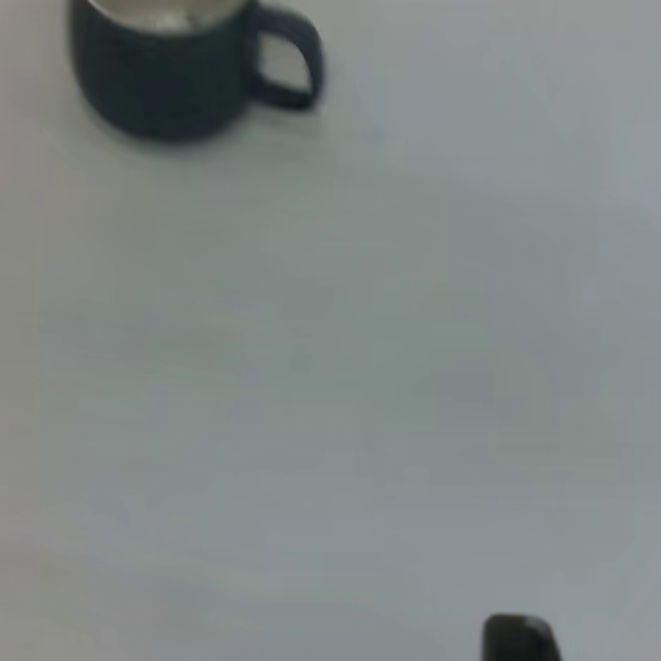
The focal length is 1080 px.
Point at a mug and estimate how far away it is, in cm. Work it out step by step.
Location: (164, 31)
Endpoints: (71, 50), (320, 50)
Apparent size = 320 − 71 = 249 px
True size ≈ 12.0 cm
Distance = focal length × true size ÷ apparent size = 1080 × 12.0 ÷ 249 = 52.0 cm
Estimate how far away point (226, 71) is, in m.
0.524
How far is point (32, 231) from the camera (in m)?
0.528
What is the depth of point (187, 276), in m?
0.530
